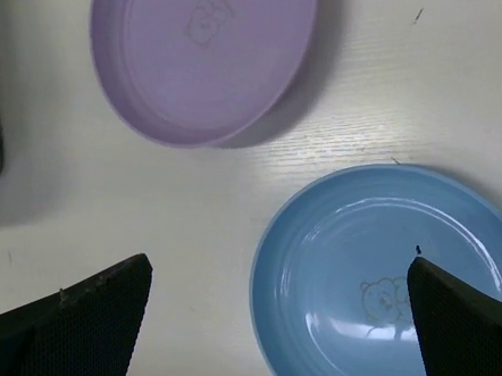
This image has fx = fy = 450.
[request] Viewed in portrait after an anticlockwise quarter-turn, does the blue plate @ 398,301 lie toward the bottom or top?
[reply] top
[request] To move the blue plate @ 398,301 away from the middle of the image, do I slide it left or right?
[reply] right
